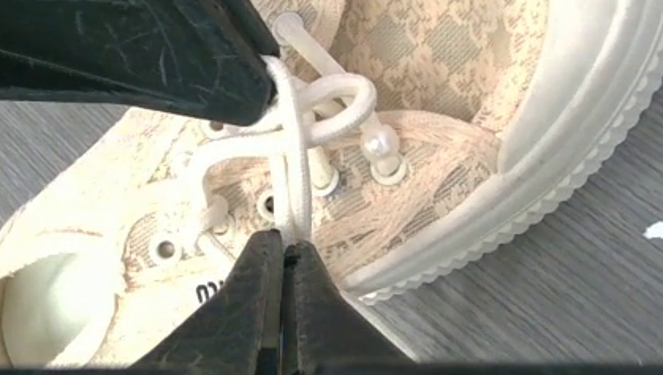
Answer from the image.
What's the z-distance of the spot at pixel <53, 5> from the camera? 12.2 cm
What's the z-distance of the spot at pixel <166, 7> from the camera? 12.2 cm
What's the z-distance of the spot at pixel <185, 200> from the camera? 17.7 cm
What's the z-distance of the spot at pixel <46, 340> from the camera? 21.3 cm
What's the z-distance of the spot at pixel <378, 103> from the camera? 18.7 cm
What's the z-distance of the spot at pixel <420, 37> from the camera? 18.0 cm
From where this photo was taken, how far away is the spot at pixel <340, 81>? 16.3 cm
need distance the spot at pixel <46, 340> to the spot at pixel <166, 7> 13.6 cm
